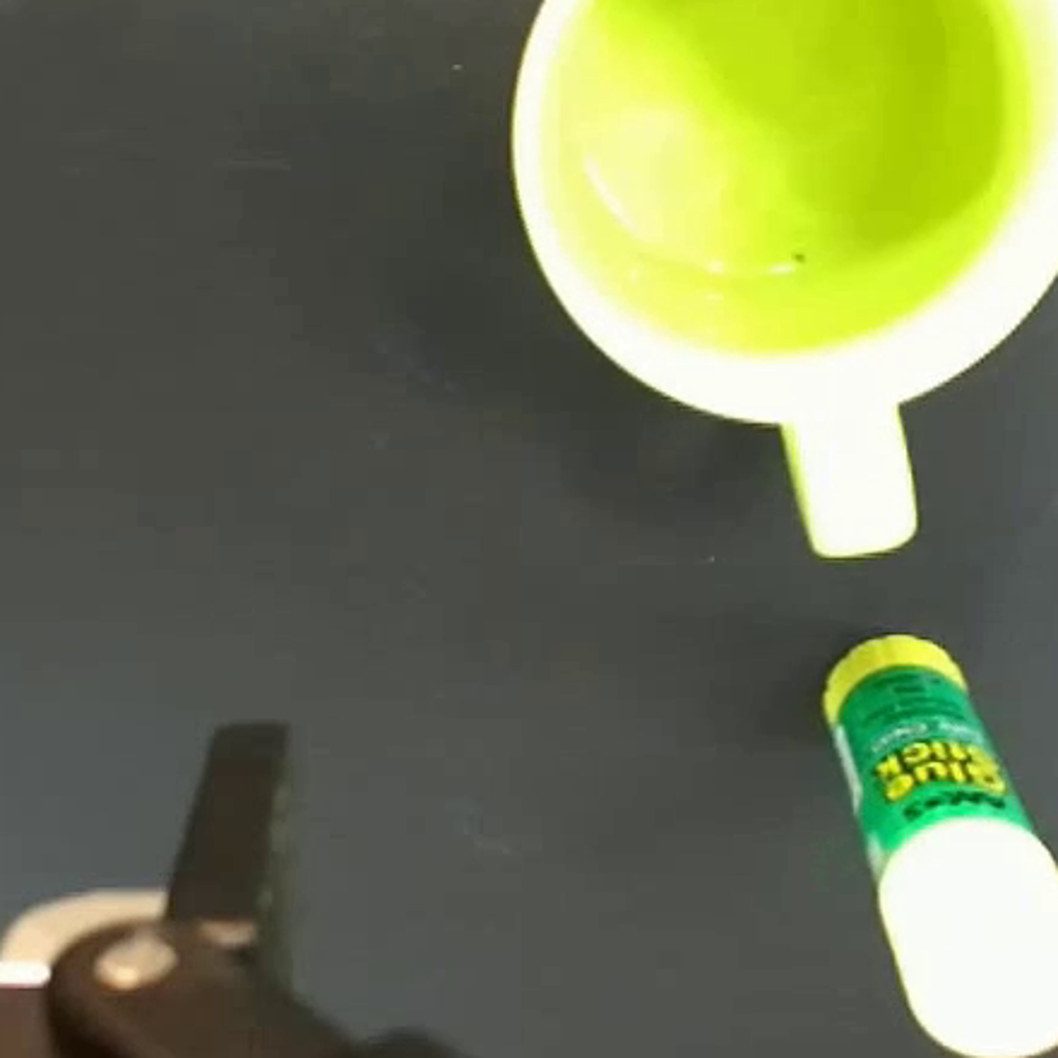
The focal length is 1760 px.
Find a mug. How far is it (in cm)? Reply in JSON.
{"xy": [797, 126], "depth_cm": 34.4}
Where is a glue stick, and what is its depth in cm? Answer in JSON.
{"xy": [926, 804], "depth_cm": 31.6}
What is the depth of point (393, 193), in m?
0.359
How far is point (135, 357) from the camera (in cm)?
37.6
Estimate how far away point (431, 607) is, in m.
0.392
